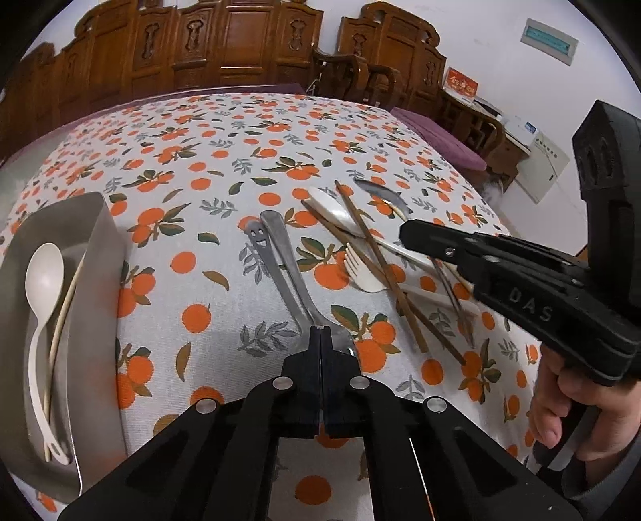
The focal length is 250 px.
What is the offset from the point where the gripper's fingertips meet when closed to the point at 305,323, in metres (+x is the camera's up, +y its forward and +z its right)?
(0.001, 0.034, -0.010)

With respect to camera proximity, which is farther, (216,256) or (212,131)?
(212,131)

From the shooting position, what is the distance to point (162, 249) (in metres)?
0.171

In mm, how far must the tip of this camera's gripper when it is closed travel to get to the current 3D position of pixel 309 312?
41

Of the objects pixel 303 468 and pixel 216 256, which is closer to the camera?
pixel 303 468

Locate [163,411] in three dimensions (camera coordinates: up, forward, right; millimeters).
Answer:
(-82, 107, -93)

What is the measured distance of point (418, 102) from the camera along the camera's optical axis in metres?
1.114

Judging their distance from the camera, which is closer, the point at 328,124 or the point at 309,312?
the point at 309,312

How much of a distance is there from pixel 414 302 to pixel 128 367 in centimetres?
22.1

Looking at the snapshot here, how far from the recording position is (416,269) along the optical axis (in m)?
0.218

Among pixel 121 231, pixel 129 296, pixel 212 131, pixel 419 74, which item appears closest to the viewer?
pixel 129 296

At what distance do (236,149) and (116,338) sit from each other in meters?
0.259

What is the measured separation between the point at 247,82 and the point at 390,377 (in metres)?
1.230

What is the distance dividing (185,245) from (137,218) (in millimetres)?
70

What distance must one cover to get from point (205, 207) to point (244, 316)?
11.6 centimetres

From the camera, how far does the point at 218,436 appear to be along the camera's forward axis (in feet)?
0.190

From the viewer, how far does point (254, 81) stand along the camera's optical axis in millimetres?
849

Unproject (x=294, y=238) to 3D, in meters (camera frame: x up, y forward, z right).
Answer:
(0.029, 0.208, -0.022)

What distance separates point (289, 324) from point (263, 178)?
16.5 centimetres

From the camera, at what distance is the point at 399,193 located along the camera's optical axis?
0.293 m

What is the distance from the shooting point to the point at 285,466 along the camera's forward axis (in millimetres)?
108

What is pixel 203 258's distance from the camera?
17.6 cm

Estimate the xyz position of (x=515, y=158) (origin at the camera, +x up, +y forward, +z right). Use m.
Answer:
(0.724, 1.067, 1.244)

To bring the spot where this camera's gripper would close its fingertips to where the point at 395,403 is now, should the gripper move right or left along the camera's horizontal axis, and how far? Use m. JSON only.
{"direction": "right", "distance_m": 0.024}

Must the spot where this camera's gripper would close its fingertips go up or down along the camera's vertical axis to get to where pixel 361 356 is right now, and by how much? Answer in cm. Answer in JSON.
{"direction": "down", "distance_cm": 2.2}

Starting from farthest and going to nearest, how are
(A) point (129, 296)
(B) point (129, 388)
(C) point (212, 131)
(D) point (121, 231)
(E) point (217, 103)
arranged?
1. (E) point (217, 103)
2. (C) point (212, 131)
3. (D) point (121, 231)
4. (A) point (129, 296)
5. (B) point (129, 388)

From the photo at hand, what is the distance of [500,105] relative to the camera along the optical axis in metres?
1.096
